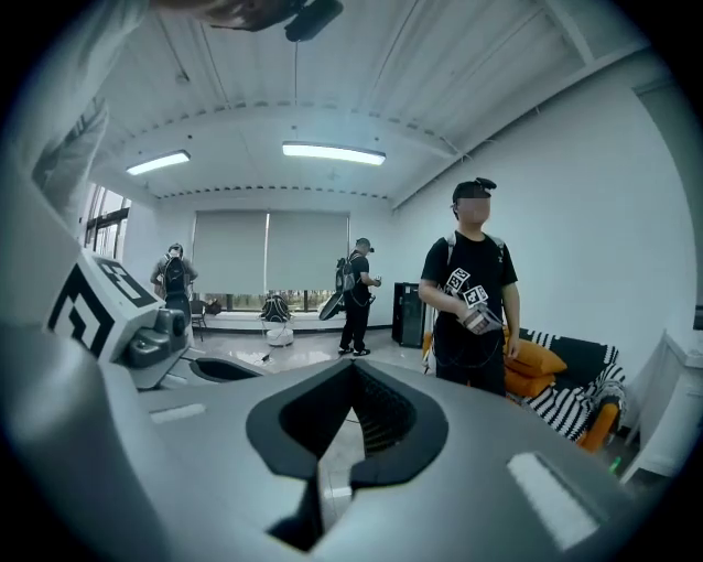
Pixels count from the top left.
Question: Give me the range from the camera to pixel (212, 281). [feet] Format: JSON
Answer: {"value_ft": 9.4}

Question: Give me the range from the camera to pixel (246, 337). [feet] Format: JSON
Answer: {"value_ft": 8.7}

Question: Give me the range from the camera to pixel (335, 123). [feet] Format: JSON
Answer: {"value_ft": 4.7}

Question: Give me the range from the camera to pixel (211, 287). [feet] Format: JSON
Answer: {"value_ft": 9.4}

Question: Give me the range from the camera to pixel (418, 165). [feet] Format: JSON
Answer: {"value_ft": 7.1}

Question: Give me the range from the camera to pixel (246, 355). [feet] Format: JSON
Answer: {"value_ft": 6.7}

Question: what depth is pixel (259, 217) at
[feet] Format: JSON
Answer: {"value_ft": 10.0}

